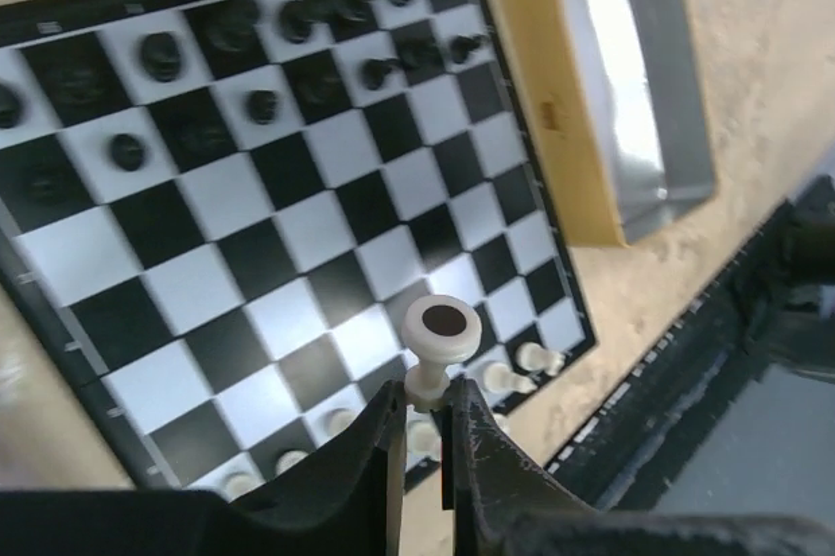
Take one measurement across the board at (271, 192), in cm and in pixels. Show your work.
True span ≈ 27.2 cm
Opposite edges: (0, 280), (520, 112)
Apparent span = sqrt((520 - 0)^2 + (280 - 112)^2) = 546 px
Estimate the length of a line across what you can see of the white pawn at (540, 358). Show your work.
True span ≈ 3.0 cm
Opposite edges: (518, 353), (563, 365)
Apparent span = sqrt((563 - 518)^2 + (365 - 353)^2) = 47 px
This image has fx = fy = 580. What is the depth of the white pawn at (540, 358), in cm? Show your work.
Distance = focal length * true span / apparent span = 580 * 3.0 / 47 = 37.0 cm
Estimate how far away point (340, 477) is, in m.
0.084
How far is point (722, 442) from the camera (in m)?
0.528
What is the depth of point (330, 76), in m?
0.284
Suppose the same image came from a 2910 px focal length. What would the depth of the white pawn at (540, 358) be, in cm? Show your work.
Distance = focal length * true span / apparent span = 2910 * 3.0 / 47 = 185.7 cm
